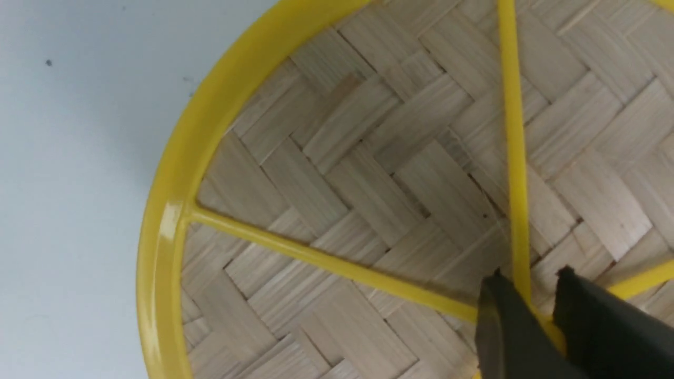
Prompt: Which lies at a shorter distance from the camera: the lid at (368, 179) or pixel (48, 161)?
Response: The lid at (368, 179) is nearer.

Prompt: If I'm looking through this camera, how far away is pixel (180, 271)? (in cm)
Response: 14.9cm.

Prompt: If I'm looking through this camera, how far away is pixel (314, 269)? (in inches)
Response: It's roughly 5.4in from the lens.

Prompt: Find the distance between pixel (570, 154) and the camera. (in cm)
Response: It's 12.7cm away.

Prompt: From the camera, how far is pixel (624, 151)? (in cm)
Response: 12.6cm or so.

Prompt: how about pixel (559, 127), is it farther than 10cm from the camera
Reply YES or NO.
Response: YES.

